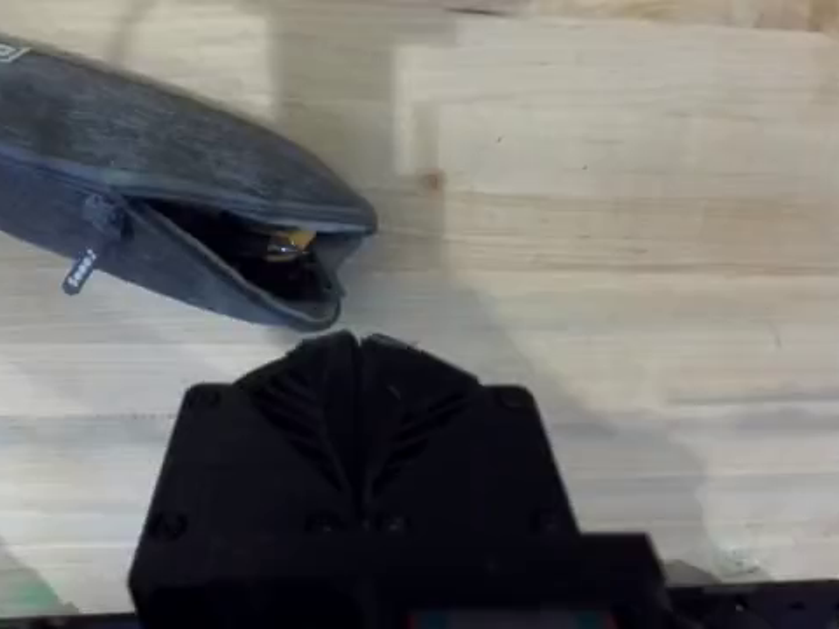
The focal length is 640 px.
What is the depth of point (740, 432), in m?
0.432
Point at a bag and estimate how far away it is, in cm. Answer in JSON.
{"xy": [74, 154], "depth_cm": 24.1}
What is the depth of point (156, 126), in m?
0.260
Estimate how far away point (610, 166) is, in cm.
35.5
